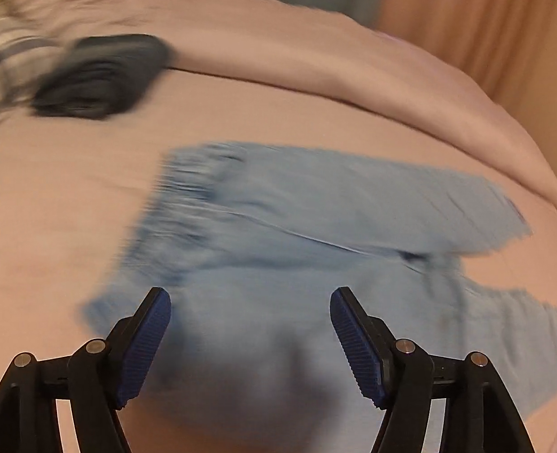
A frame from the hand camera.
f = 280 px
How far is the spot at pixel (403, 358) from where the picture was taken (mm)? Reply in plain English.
The spot at pixel (403, 358) sits 72 mm from the camera.
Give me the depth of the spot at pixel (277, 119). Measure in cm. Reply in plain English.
The spot at pixel (277, 119) appears at a camera distance of 38.1 cm.
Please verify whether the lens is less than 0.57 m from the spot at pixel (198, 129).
yes
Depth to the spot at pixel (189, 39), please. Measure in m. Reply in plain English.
From the lens, the spot at pixel (189, 39) is about 0.416 m away.
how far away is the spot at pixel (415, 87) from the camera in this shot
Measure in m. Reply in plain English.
Relative to the camera, the spot at pixel (415, 87) sits at a depth of 0.450 m.
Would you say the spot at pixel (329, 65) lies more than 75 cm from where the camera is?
no
